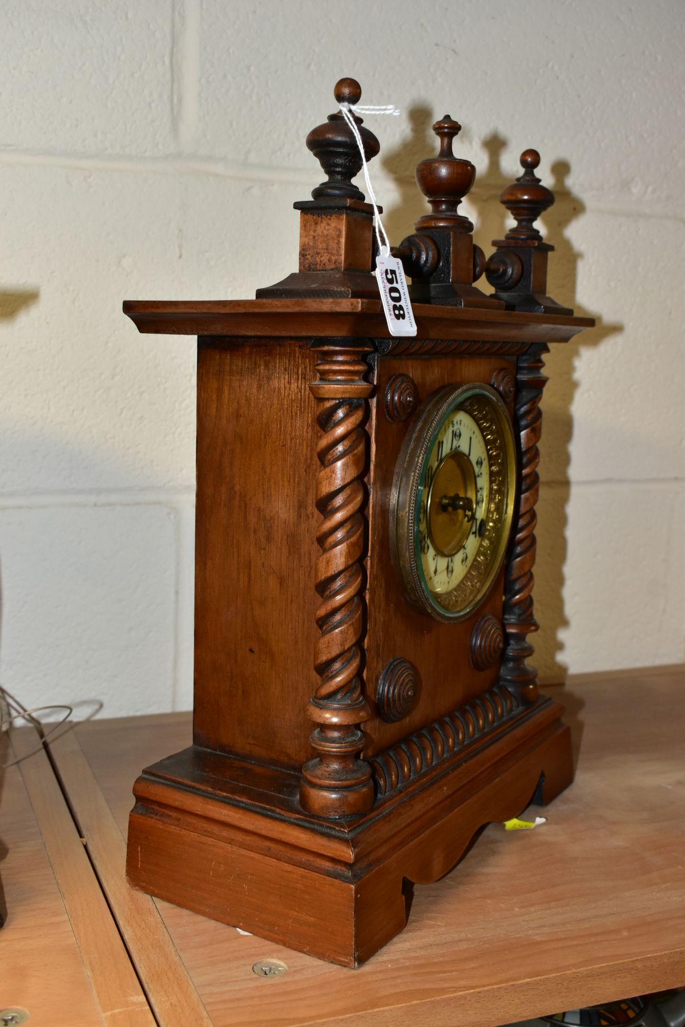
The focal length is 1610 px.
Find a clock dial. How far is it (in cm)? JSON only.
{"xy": [454, 500], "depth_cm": 83.4}
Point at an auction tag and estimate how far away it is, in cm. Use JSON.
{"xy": [394, 295], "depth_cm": 74.6}
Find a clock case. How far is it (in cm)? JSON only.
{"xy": [327, 604], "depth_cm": 76.9}
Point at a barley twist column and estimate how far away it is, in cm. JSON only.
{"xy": [341, 585], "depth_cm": 76.7}
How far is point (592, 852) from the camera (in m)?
0.866
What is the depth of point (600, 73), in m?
1.124
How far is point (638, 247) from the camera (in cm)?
116.7
